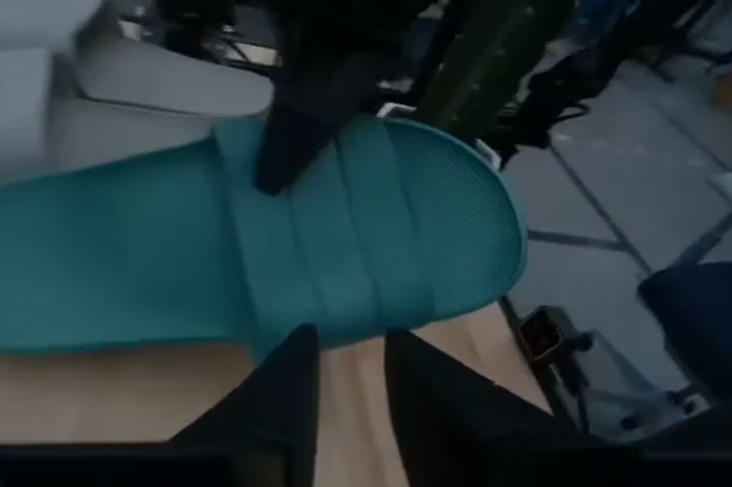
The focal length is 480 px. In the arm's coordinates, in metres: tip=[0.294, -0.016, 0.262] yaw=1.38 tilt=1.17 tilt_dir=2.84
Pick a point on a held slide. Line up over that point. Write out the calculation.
Held slide: pixel (232, 241)
Spot straight below the gripper: below the image
Error right in the image ≈ -0.030 m
Error up in the image ≈ 0.089 m
Image right, in the arm's axes = (cos(yaw), sin(yaw)) = (cos(1.38), sin(1.38)) = (0.190, 0.982)
Image up, in the arm's axes = (-sin(yaw), cos(yaw)) = (-0.982, 0.190)
Move = error right × image right + error up × image up = -0.030 × (0.190, 0.982) + 0.089 × (-0.982, 0.190) = (-0.093, -0.013) m
New position = tip + move = (0.294, -0.016) + (-0.093, -0.013) = (0.201, -0.029) m
Distance to move = √((-0.093)² + (-0.013)²) = 0.094 m
Lined up to begin with (within 0.02 m)? 0.094 ≥ 0.02, so no
